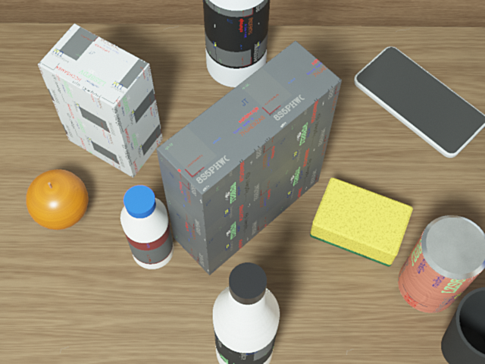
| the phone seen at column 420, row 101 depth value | 36.3 inches |
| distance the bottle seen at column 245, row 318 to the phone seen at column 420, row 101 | 16.7 inches |
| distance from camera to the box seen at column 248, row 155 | 25.8 inches |
